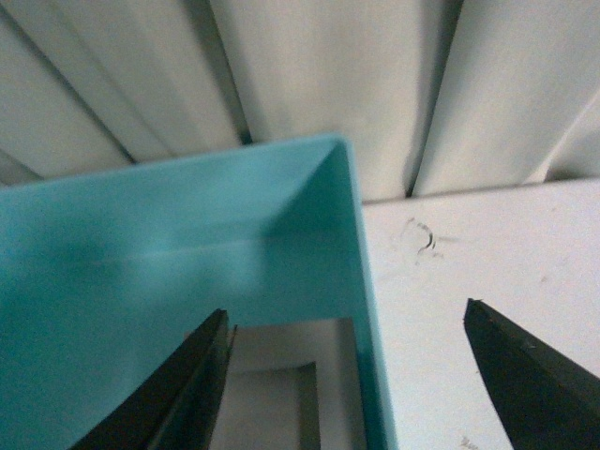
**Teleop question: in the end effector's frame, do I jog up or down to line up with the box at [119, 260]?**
down

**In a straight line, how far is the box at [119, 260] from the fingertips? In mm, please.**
293

